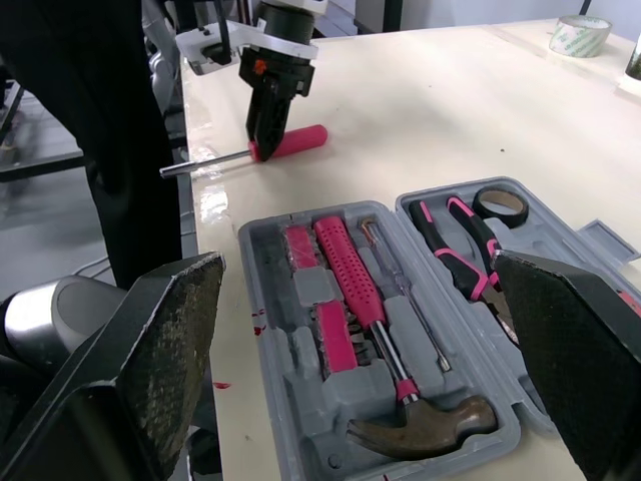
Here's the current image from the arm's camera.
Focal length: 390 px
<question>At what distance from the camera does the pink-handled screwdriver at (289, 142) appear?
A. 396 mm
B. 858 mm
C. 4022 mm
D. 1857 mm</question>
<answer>A</answer>
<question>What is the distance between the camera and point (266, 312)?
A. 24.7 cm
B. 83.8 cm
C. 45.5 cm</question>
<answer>A</answer>
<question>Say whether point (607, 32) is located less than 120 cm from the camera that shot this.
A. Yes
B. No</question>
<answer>A</answer>
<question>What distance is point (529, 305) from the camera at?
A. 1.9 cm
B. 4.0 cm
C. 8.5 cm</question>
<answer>C</answer>
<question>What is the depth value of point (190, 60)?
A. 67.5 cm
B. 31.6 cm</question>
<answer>B</answer>
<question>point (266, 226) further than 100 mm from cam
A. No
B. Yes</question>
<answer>B</answer>
